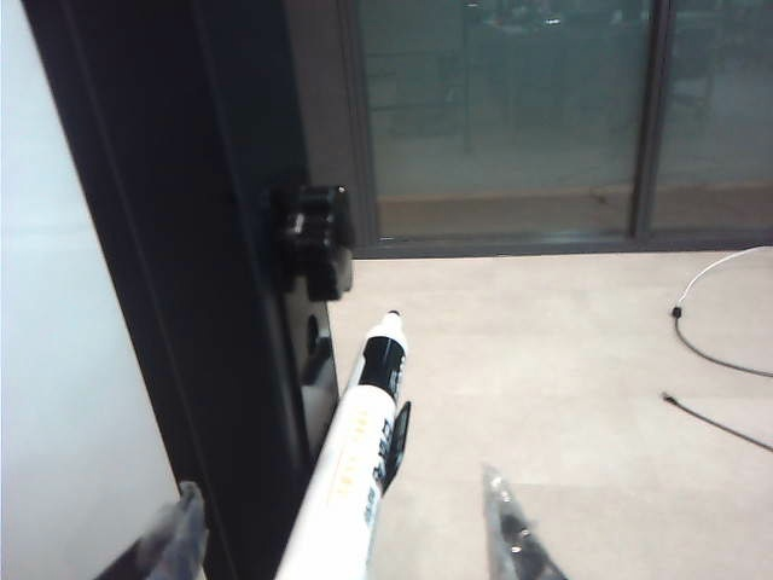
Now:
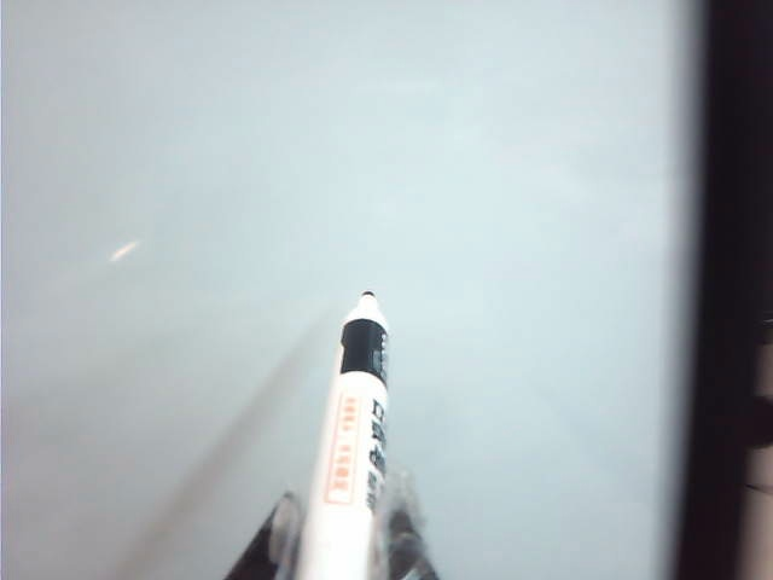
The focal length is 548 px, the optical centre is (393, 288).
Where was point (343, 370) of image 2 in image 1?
moved
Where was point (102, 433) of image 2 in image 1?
out of view
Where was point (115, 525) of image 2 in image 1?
out of view
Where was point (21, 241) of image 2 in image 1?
out of view
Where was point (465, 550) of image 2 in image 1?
out of view
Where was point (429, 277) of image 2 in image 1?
out of view
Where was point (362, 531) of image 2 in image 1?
on the gripper
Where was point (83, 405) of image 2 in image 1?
out of view
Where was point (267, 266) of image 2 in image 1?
out of view
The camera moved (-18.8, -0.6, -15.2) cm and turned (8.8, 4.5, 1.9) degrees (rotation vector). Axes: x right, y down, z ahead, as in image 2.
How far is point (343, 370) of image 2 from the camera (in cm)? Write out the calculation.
Same point in image 1: it moved, so can't triangulate
Depth by eye ≈ 13.0 cm
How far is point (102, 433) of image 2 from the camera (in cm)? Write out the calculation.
Same point in image 1: out of view, so can't triangulate
Depth by eye ≈ 28.1 cm
